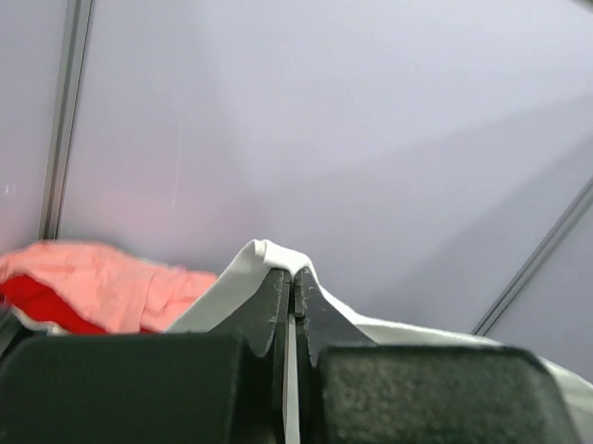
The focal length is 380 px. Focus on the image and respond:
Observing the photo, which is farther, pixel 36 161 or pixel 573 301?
pixel 573 301

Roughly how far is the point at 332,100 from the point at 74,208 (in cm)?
60.8

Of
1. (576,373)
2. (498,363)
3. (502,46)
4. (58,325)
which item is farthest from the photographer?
(576,373)

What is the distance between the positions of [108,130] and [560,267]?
1.130 meters

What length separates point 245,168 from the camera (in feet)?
2.729

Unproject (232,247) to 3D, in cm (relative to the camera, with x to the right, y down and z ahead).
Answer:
(-15.8, 6.2, 93.6)

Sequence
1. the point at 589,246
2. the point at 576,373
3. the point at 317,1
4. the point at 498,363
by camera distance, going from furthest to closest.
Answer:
1. the point at 589,246
2. the point at 576,373
3. the point at 317,1
4. the point at 498,363

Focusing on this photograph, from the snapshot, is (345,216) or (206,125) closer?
(206,125)

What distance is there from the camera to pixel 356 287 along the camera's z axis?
1044mm

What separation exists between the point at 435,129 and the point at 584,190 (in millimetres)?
459

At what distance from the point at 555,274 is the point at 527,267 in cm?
7.6

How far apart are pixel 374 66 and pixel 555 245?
701mm

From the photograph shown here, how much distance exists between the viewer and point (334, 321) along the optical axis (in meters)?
0.087

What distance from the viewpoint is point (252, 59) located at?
720 mm

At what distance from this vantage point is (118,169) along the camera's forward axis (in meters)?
0.805

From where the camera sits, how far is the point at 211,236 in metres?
0.913

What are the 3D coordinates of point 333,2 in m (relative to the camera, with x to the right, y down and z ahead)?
(0.067, -0.398, 0.686)

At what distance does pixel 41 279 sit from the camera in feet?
2.146

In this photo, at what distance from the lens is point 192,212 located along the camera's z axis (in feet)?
2.869

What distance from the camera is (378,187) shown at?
2.917 feet

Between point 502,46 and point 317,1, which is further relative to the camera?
point 502,46

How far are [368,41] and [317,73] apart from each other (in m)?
0.112

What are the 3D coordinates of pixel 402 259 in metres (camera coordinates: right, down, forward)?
(0.280, 0.098, 1.008)
